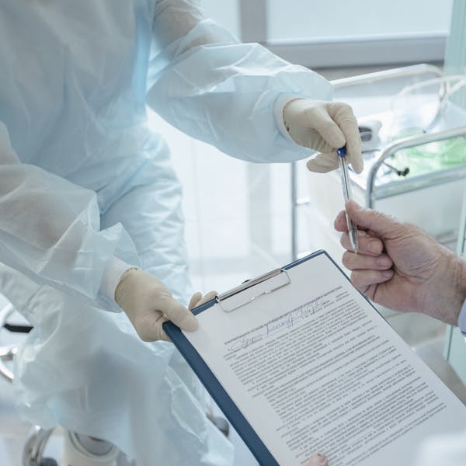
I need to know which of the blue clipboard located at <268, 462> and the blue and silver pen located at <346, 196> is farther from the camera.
the blue and silver pen
